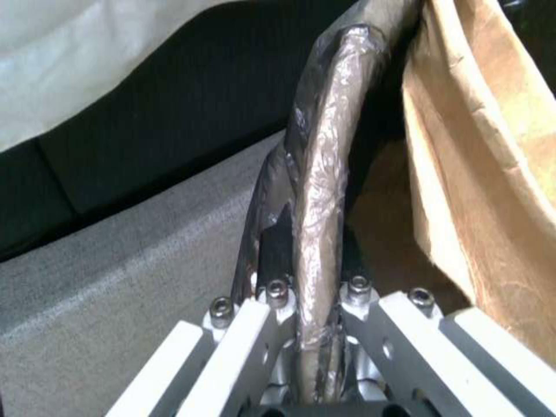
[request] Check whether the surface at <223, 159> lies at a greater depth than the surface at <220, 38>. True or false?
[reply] True
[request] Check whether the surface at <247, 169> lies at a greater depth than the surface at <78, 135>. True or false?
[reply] True
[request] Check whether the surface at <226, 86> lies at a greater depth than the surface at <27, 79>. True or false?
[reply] True
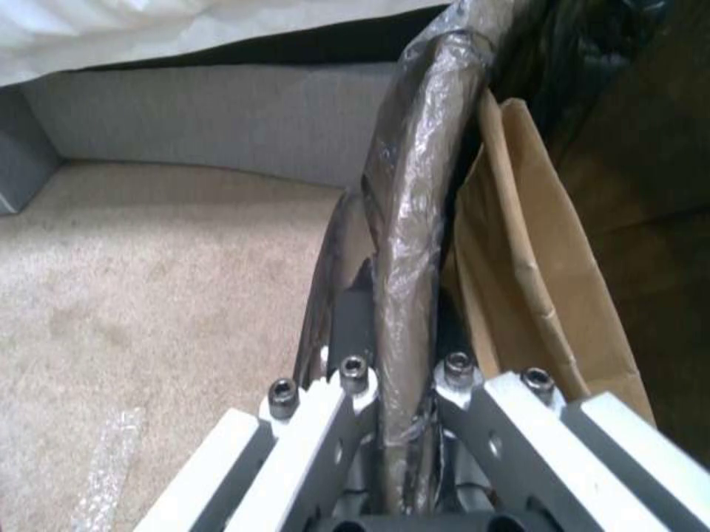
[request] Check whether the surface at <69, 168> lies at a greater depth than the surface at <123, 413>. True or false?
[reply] True
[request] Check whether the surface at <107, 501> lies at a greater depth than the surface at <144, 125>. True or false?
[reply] False
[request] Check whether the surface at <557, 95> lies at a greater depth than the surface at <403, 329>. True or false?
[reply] True
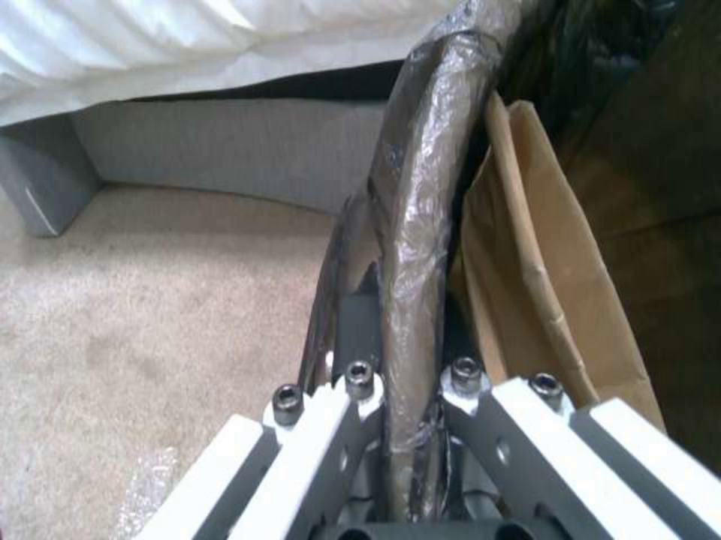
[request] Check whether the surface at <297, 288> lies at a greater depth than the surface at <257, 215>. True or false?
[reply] False
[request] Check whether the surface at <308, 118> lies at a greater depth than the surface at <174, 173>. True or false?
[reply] False
